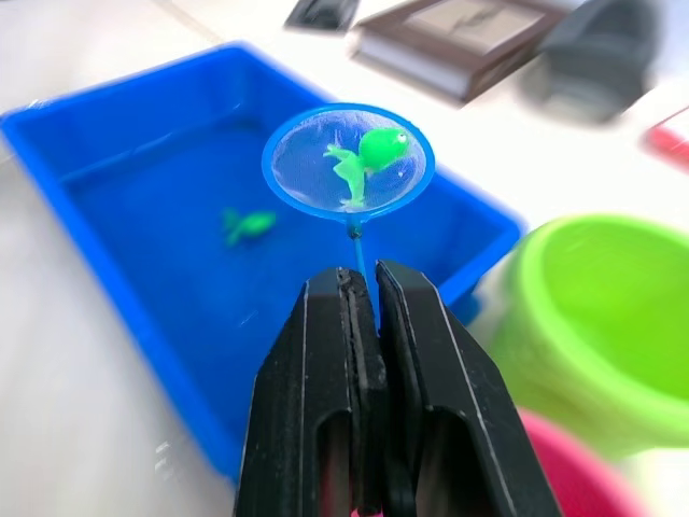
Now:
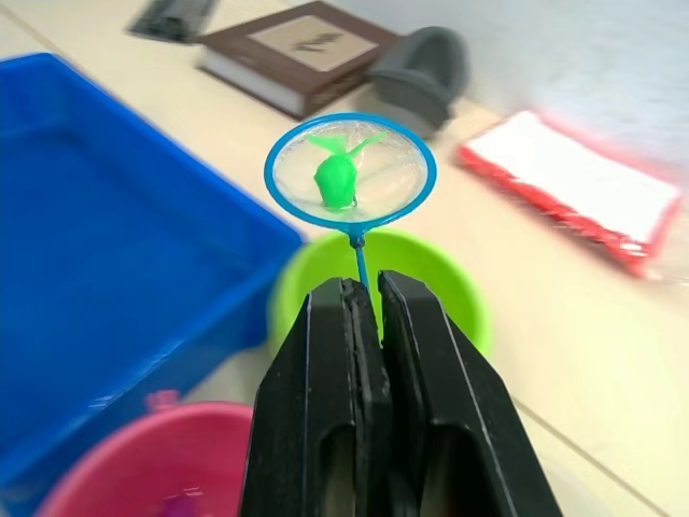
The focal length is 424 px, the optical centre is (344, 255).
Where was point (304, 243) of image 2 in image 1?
[519, 226]
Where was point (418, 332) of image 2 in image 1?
on the gripper
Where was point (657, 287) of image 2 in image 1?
out of view
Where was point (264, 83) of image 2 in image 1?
[426, 65]
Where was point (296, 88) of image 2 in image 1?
[460, 69]
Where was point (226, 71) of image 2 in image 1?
[385, 56]
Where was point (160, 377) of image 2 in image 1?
hidden
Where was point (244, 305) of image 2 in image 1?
[457, 291]
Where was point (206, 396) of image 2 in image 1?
hidden
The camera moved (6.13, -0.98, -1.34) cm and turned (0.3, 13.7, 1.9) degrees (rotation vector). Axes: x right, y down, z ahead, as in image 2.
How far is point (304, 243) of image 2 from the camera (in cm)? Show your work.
Same point in image 1: (519, 226)
Lens distortion: small
With the camera's turn undone = (519, 226) rotated by (-0.3, -13.7, -1.9) degrees = (408, 226)
Parallax in x = 408 - 304 = 104 px
Pixels from centre = 408 - 344 = 64 px
Depth = (focal length * move right - pixels from centre * move ahead) / parallax = (424 * 6.13 - 64 * (-1.34)) / 104 = (2599.12 - (-85.76)) / 104 = 2684.88 / 104 = 25.8 cm
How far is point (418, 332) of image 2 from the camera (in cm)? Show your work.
Same point in image 1: it moves with the camera, so can't triangulate
Depth by eye ≈ 6.8 cm
